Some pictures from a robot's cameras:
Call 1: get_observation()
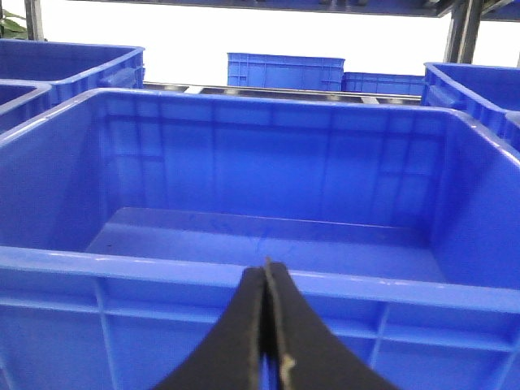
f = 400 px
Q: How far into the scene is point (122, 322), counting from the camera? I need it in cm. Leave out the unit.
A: 20.8
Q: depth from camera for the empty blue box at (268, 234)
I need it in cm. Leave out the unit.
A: 49.5
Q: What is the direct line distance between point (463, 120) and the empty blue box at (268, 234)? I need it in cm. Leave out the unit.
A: 25.1
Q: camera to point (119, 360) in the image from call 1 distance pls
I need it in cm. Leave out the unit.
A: 22.1
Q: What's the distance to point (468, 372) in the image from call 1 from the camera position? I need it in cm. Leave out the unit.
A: 20.6
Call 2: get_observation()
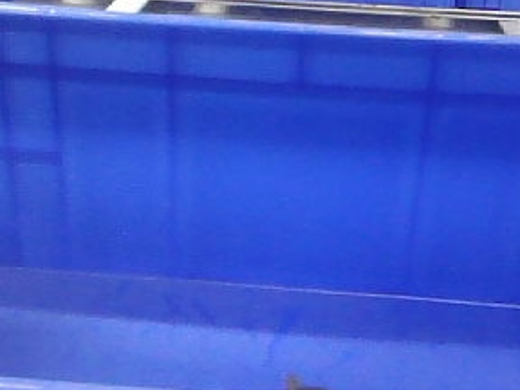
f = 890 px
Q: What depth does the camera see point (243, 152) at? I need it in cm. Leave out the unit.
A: 49.4
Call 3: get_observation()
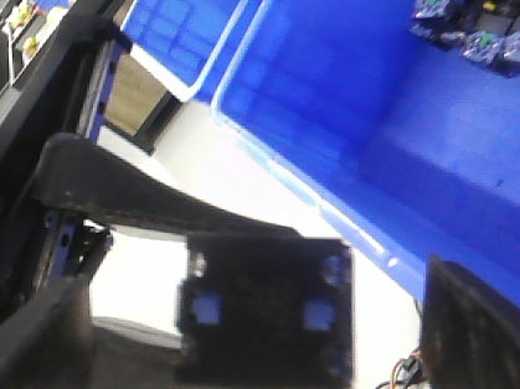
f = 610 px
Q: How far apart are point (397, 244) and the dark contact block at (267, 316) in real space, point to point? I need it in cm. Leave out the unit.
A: 17.7
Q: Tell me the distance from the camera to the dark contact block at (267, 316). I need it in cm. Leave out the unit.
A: 12.0
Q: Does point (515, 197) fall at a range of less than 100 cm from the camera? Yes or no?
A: Yes
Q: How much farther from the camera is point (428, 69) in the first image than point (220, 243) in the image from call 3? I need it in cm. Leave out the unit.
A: 58.5
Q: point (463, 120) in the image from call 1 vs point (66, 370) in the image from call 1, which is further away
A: point (463, 120) in the image from call 1
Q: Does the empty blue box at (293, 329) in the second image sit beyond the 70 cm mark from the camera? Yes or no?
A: No
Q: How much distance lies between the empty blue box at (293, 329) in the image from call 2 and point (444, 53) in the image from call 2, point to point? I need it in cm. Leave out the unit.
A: 16.9
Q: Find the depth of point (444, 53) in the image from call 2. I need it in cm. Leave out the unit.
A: 46.1
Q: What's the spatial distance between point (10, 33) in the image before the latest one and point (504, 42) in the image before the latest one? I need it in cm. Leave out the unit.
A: 25.9
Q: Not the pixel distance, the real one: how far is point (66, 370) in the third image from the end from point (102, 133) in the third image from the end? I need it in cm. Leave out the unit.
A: 31.2
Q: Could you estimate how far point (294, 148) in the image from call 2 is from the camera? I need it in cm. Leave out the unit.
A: 49.0
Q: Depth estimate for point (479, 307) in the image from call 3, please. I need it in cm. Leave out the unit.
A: 9.6
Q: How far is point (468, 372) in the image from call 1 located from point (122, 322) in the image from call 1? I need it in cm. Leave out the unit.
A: 17.9
